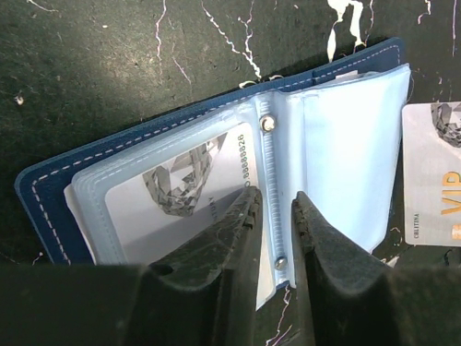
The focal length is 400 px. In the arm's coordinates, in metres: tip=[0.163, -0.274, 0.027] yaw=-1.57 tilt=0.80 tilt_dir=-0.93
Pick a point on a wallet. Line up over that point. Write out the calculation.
Wallet: at (300, 134)
Spot straight below the gripper: (265, 189)
Offset right in the picture ≈ 0.010 m
Offset up in the picture ≈ 0.023 m
Picture right, in the arm's axes = (cos(yaw), sin(yaw)) = (cos(-1.57), sin(-1.57)) = (0.001, -1.000)
Picture up, in the arm's axes = (-sin(yaw), cos(yaw)) = (1.000, 0.001)
Move = offset right × picture right + offset up × picture up = 0.010 × (0.001, -1.000) + 0.023 × (1.000, 0.001) = (0.023, -0.010) m
Goal = tip + move = (0.163, -0.274) + (0.023, -0.010) = (0.186, -0.284) m
Length of the move = √(0.023² + (-0.010)²) = 0.025 m
Lined up already (within 0.02 m)? 0.025 ≥ 0.02, so no
